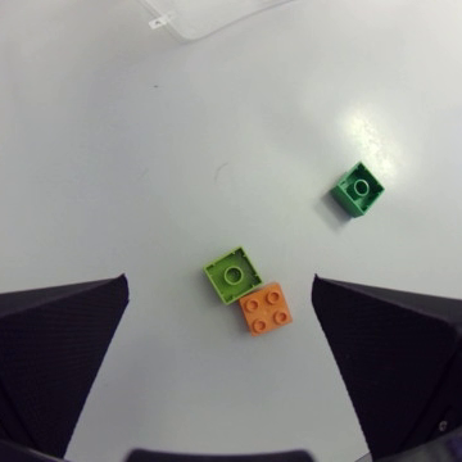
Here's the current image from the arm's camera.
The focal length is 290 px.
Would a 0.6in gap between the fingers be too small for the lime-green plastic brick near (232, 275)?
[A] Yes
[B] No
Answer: A
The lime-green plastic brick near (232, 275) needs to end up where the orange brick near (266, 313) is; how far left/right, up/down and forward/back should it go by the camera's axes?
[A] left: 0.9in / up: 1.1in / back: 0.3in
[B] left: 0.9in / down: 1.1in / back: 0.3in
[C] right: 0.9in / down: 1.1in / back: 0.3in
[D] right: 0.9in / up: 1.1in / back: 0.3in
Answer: C
